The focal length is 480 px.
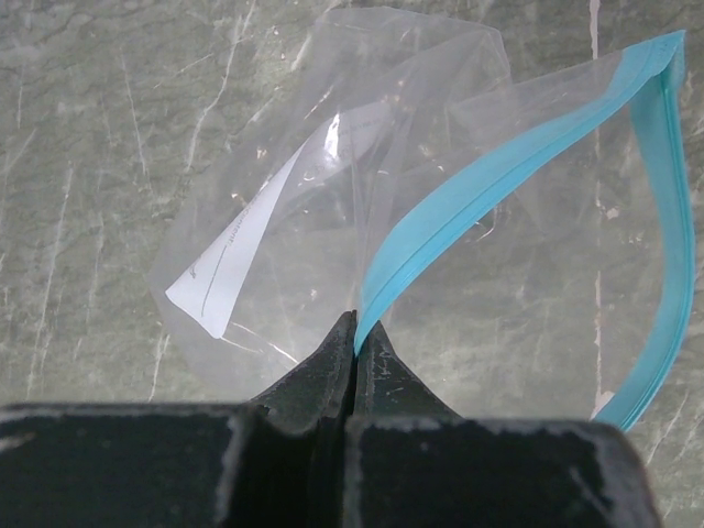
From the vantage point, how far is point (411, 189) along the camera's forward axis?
1.043 feet

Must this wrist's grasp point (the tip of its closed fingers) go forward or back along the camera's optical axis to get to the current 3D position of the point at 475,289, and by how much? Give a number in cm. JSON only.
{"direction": "forward", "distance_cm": 16.8}

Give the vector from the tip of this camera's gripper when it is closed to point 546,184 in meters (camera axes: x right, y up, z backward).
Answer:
(0.121, 0.070, -0.149)

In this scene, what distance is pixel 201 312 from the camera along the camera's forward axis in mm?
363

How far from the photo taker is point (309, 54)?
0.318 meters

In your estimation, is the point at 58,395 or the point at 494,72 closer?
the point at 494,72

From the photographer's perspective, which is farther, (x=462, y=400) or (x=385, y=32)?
(x=462, y=400)

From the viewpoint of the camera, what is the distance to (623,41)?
10.90 inches

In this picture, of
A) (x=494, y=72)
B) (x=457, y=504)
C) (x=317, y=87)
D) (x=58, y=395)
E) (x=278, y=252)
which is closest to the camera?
(x=457, y=504)

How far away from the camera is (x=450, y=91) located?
0.302 m

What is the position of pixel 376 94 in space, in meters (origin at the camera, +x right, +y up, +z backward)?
(0.017, 0.111, -0.311)

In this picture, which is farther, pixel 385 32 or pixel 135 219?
pixel 135 219

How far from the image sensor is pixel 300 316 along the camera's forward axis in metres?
0.348

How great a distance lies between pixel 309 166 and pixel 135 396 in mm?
230

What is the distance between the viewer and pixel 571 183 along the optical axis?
295mm

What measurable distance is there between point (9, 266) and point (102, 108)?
0.151 meters

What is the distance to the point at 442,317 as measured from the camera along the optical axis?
0.325 meters

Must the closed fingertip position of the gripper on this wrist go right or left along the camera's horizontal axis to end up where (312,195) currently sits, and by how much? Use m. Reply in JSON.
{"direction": "left", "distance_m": 0.030}

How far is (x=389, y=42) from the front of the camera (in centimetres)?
30.5

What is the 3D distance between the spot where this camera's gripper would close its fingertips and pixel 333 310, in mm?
193

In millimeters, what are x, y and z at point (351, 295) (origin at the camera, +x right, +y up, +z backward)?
(0, -22, -337)

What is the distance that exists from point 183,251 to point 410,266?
0.285 metres

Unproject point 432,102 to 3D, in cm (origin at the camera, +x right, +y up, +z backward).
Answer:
(5.3, 10.5, -30.6)

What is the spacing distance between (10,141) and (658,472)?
52.9cm

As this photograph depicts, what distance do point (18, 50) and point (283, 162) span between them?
217mm

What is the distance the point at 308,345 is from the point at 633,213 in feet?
0.777

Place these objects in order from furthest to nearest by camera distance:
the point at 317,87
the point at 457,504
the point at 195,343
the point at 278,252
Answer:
the point at 195,343 → the point at 278,252 → the point at 317,87 → the point at 457,504
